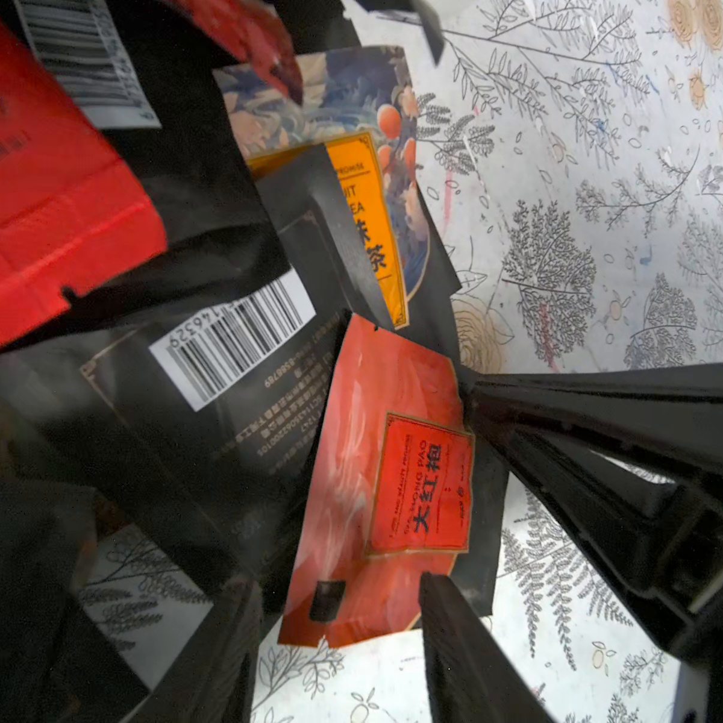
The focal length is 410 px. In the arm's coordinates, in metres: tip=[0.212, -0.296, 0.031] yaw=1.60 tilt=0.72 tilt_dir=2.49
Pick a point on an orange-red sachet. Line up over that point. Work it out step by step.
Orange-red sachet: at (381, 494)
Spot straight below the gripper: (313, 577)
Error right in the image ≈ 0.020 m
Error up in the image ≈ 0.017 m
Image right, in the arm's axes = (cos(yaw), sin(yaw)) = (cos(1.60), sin(1.60)) = (-0.029, 1.000)
Image up, in the arm's axes = (-sin(yaw), cos(yaw)) = (-1.000, -0.029)
Move = error right × image right + error up × image up = 0.020 × (-0.029, 1.000) + 0.017 × (-1.000, -0.029) = (-0.018, 0.020) m
New position = tip + move = (0.212, -0.296) + (-0.018, 0.020) = (0.194, -0.276) m
Distance to move = √((-0.018)² + 0.020²) = 0.027 m
Lined up to begin with (within 0.02 m)? 0.027 ≥ 0.02, so no
